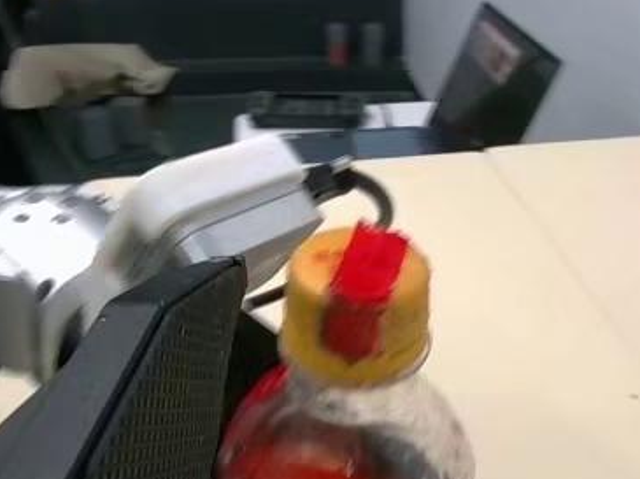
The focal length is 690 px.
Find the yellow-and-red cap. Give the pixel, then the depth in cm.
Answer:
(356, 300), 13.4 cm

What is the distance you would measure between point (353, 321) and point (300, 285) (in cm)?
1.3

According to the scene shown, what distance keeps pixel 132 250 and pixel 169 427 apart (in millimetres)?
97

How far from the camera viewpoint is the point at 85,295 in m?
0.217

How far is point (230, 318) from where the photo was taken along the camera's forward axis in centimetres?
10.0

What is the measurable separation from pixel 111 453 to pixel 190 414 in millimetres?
19

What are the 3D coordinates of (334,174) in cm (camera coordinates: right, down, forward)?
(0.5, -2.1, 22.3)

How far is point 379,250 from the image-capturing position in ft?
0.465

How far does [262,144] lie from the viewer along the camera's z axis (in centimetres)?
18.4

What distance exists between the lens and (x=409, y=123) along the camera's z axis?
3.559 feet

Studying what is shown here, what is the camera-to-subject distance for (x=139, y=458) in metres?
0.071

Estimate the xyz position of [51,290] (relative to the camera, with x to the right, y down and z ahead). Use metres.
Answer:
(-0.084, 0.016, 0.231)

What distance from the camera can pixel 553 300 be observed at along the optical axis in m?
0.483

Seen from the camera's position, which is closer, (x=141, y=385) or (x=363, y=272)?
(x=141, y=385)

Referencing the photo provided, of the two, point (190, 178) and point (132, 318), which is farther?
point (190, 178)

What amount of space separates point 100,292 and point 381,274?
89mm

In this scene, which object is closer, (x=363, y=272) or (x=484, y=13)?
(x=363, y=272)

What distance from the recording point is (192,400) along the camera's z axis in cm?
8.4
